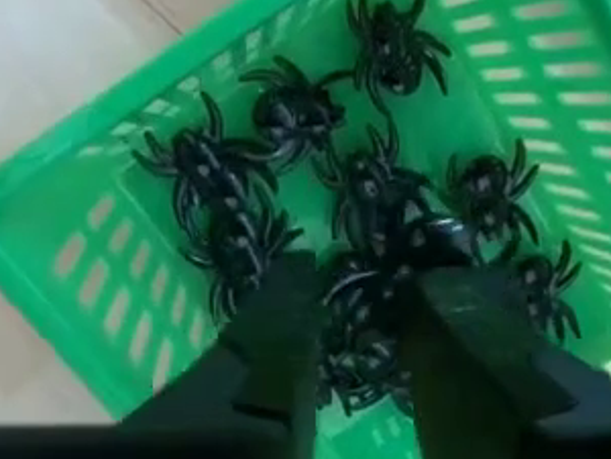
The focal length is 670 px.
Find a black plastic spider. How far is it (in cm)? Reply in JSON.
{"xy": [400, 52], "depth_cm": 16.0}
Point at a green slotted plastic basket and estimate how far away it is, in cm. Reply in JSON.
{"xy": [557, 78], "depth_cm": 14.0}
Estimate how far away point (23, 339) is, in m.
0.163
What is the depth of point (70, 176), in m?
0.120
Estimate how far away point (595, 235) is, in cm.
17.0
